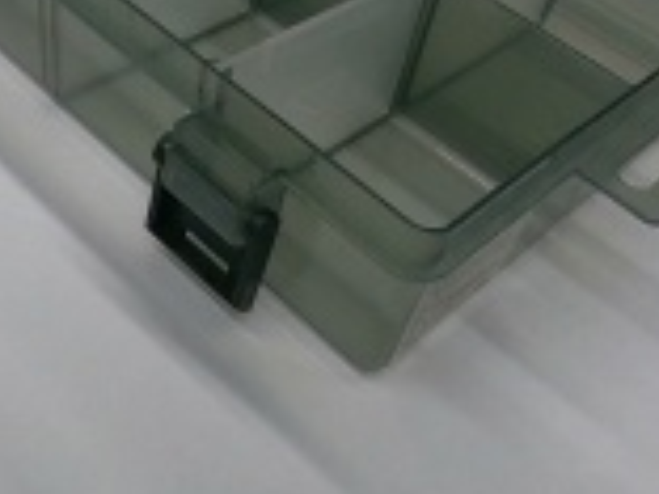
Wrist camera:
Prompt: Compute the depth of the spot at pixel (35, 255) in camera coordinates. Roughly is fine.
Response: From the viewpoint of this photo, the spot at pixel (35, 255) is 0.18 meters away.

Prompt: The spot at pixel (403, 40) — depth? Roughly is fine.
Response: The distance from the camera to the spot at pixel (403, 40) is 0.20 meters.

Prompt: What is the distance between the camera and the box at pixel (306, 86)? Roughly is fine.
Response: The box at pixel (306, 86) has a depth from the camera of 0.18 meters.

Prompt: Along the viewing direction, how far away is the spot at pixel (348, 483)? Roughly is fine.
Response: From where the picture was taken, the spot at pixel (348, 483) is about 0.16 meters away.

Prompt: What depth does the camera see the spot at pixel (631, 466) at? Roughly is fine.
Response: Measured from the camera, the spot at pixel (631, 466) is 0.17 meters away.

Prompt: How long would a straight line from the spot at pixel (35, 255) to the box at pixel (306, 86) be? Roughly is fine.
Response: Between the spot at pixel (35, 255) and the box at pixel (306, 86), the distance is 0.06 meters.

